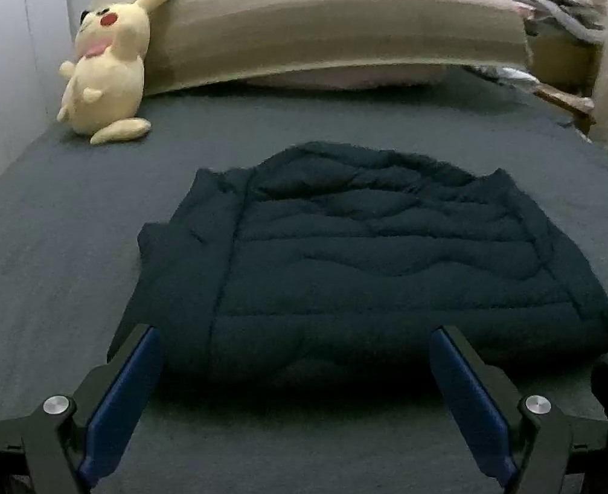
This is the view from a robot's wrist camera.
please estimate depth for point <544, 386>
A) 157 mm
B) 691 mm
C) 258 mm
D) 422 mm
C) 258 mm
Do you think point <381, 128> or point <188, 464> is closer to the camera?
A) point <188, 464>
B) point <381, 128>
A) point <188, 464>
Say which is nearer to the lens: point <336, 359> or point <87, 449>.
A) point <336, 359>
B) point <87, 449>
B) point <87, 449>
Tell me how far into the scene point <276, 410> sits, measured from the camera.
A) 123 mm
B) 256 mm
B) 256 mm
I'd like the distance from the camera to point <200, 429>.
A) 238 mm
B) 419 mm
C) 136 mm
A) 238 mm
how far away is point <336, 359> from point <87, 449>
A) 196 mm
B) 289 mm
A) 196 mm
